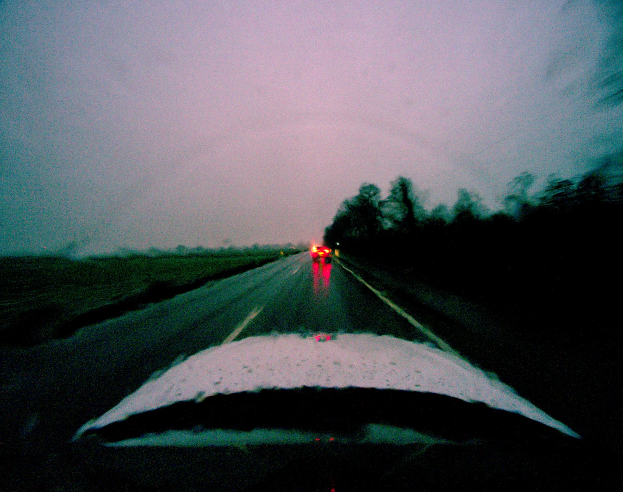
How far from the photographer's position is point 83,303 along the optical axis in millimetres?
12050

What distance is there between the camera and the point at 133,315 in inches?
240

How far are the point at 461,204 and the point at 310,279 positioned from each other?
46.0m

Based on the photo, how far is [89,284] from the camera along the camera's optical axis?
2023 cm

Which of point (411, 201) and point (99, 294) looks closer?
point (99, 294)

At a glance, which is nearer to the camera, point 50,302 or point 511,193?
point 50,302

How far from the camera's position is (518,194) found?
1420 inches

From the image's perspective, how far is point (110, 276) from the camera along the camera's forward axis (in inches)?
1038

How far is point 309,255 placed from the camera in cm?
2315

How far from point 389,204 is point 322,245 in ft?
45.0

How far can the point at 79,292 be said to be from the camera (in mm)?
15675

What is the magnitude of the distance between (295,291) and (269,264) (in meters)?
15.1

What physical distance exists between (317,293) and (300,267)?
32.9 ft

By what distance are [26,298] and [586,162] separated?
96.7 feet

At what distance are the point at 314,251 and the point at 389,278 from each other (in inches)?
456

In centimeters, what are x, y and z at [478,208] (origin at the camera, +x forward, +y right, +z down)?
(4336, 3020, -664)

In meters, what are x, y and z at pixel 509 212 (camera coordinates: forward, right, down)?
(8.86, 7.35, -1.21)

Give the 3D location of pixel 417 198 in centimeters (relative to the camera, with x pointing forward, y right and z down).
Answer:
(2886, 1262, -570)

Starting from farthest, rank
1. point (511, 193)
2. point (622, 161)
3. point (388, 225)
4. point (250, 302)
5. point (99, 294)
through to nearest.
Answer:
point (511, 193), point (388, 225), point (99, 294), point (622, 161), point (250, 302)

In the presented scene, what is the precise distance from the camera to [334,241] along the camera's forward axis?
7663 centimetres

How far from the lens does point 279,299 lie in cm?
680

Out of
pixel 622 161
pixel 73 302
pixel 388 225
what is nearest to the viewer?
pixel 622 161
